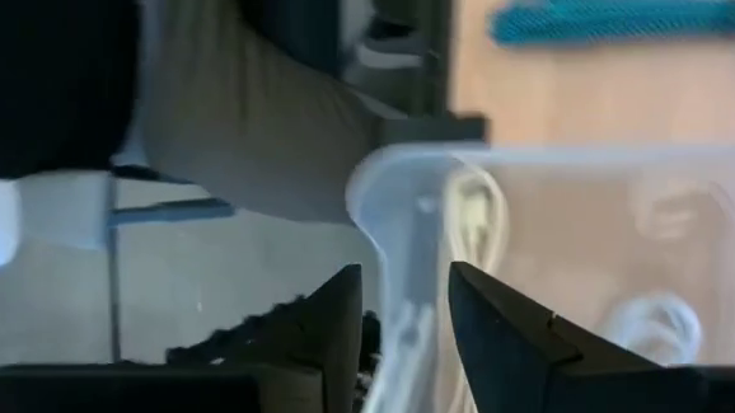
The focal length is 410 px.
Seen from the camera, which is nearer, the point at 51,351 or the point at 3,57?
the point at 3,57

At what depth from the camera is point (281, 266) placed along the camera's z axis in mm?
1268

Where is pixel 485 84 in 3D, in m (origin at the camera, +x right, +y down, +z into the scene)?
(0.057, -0.059, 0.199)

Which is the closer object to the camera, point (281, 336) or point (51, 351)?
point (281, 336)

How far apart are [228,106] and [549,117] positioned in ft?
1.47

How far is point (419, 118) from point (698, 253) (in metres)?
0.13

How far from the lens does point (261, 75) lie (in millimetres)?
538

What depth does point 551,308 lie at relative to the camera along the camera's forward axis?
192mm

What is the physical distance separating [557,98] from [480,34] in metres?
0.05

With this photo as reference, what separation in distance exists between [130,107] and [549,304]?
604 millimetres

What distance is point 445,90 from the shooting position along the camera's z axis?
0.21 m

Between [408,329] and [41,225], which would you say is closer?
[408,329]

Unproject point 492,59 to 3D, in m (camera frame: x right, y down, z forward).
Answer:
(0.060, -0.070, 0.196)

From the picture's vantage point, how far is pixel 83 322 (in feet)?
5.53

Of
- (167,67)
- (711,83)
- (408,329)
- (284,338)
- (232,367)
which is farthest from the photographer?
(167,67)

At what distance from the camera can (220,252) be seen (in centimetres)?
139.4

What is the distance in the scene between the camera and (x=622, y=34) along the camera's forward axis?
16.2cm

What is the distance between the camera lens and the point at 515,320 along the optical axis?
71 millimetres

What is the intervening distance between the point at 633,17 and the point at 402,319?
16.9 centimetres

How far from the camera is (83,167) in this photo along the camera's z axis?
1.851 ft

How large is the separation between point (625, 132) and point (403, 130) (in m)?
0.10

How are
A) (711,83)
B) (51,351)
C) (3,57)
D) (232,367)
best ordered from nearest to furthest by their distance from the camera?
(232,367)
(711,83)
(3,57)
(51,351)

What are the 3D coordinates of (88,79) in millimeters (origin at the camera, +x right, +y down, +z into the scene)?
(-351, -160, 508)
